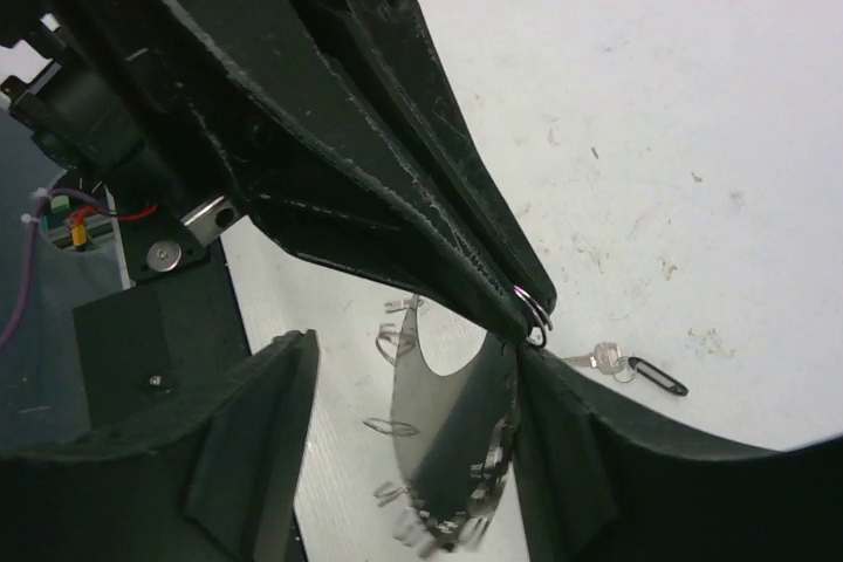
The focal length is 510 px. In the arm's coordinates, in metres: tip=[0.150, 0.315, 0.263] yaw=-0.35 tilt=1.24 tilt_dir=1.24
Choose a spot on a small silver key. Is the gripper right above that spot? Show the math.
Small silver key: pixel (604, 360)
Going straight down, the gripper lands at: (426, 424)
Error right in the image ≈ 0.142 m
Error up in the image ≈ 0.050 m
Image right, in the arm's axes = (cos(yaw), sin(yaw)) = (cos(-0.35), sin(-0.35)) = (0.939, -0.343)
Image up, in the arm's axes = (-sin(yaw), cos(yaw)) = (0.343, 0.939)
Move = error right × image right + error up × image up = 0.142 × (0.939, -0.343) + 0.050 × (0.343, 0.939) = (0.150, -0.002) m
Target = tip + move = (0.150, 0.315) + (0.150, -0.002) = (0.300, 0.313) m
Length of the move = √(0.150² + (-0.002)²) = 0.150 m
Lined up (within 0.02 m)? 0.150 ≥ 0.02, so no
